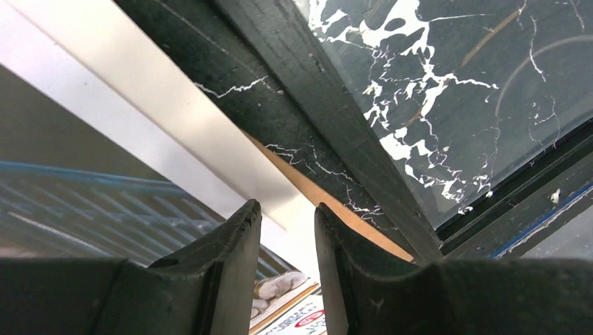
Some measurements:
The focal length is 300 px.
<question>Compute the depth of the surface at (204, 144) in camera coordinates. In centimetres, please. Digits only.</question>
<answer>12.5</answer>
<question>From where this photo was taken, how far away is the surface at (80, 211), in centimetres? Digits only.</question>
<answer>12.3</answer>
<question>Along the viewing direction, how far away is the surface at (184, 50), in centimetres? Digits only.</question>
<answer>10.3</answer>
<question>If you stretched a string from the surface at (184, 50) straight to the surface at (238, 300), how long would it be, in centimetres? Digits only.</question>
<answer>8.4</answer>
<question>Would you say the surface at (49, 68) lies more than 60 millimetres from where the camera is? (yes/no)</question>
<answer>yes</answer>
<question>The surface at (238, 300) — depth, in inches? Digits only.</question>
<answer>3.6</answer>
